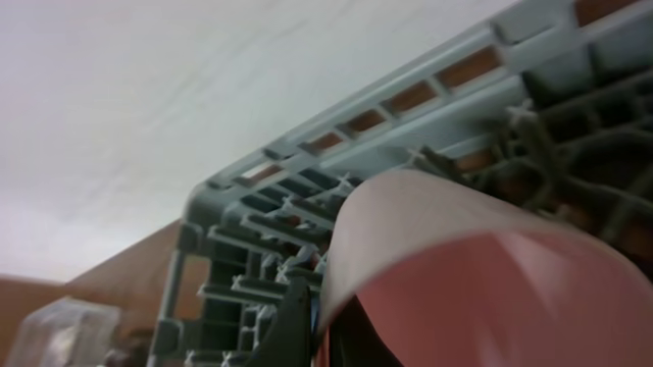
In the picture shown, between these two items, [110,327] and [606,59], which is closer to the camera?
[606,59]

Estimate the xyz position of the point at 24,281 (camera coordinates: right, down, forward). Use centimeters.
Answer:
(-91.2, 30.6, 100.3)

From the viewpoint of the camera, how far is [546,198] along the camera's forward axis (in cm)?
20.4

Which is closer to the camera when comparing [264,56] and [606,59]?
[606,59]

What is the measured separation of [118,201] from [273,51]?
0.412 m

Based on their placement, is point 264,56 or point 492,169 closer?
point 492,169

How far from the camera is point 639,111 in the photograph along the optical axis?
18.7 centimetres

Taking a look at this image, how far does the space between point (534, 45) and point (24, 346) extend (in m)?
1.037

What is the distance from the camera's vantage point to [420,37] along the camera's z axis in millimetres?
285

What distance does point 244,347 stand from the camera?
344 mm

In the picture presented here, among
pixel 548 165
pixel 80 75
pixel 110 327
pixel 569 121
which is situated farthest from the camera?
pixel 110 327

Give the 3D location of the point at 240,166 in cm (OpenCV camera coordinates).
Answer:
(-7.8, -1.4, 31.0)

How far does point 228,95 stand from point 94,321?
1.764 feet

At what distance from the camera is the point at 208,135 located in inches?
15.68

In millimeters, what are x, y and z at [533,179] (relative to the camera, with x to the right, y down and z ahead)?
(141, -1, 220)

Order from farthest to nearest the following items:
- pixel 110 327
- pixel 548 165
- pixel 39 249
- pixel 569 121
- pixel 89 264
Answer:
1. pixel 89 264
2. pixel 39 249
3. pixel 110 327
4. pixel 569 121
5. pixel 548 165

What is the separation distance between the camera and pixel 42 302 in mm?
1019

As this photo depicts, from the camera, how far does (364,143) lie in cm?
26.2

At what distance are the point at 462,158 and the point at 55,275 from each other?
119.0cm

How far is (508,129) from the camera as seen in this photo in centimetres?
22.9

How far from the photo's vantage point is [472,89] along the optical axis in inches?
8.24

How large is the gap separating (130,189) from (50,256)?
0.506 m

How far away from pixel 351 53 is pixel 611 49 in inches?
7.22
